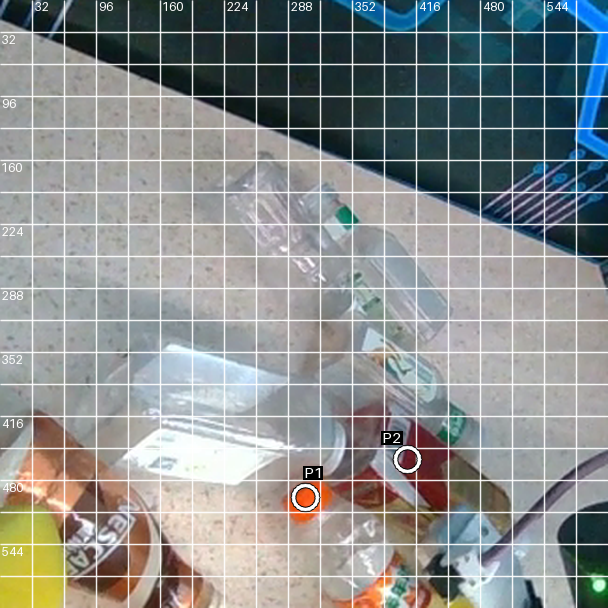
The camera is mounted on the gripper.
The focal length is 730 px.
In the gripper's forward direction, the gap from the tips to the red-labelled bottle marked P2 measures 33.2 centimetres.
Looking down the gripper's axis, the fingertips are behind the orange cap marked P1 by 29.9 centimetres.
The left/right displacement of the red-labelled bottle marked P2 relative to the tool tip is 0.7 centimetres to the left.
